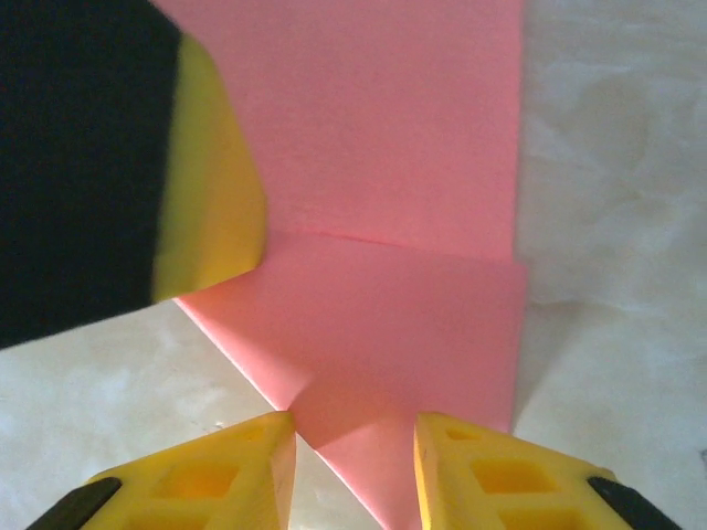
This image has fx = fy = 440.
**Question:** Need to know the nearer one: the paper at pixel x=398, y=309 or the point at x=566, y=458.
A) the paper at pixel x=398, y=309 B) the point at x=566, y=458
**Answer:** B

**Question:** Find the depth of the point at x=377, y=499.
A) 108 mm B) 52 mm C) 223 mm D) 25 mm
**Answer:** A

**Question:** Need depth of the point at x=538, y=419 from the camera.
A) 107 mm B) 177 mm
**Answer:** A

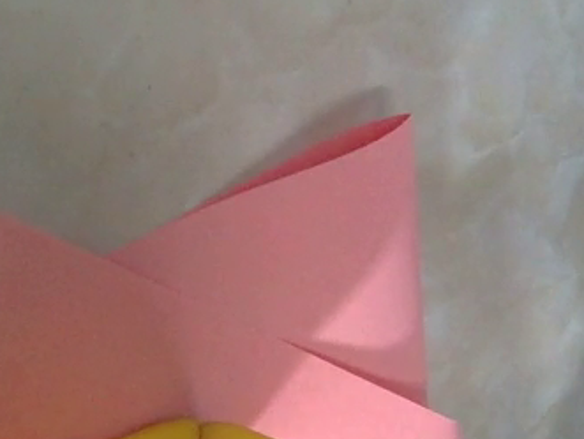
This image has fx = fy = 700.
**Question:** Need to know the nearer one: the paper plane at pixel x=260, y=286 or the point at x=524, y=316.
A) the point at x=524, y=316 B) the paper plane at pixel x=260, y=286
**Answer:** B

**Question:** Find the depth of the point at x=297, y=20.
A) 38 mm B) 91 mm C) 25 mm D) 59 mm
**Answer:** B

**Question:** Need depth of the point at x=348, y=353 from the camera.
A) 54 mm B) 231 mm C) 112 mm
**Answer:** C

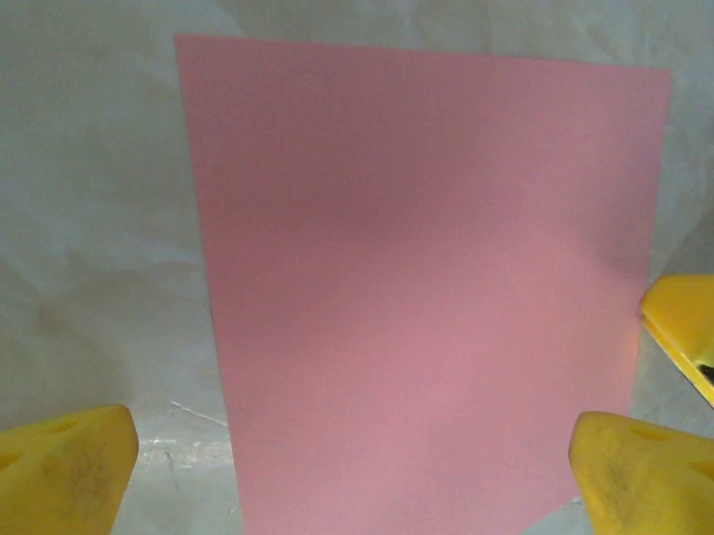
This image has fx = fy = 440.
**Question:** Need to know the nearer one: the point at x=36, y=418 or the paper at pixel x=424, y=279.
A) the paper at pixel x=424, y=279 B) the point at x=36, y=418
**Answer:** B

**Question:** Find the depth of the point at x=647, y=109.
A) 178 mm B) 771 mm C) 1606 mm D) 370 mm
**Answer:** A

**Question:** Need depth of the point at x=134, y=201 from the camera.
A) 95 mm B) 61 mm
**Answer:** A

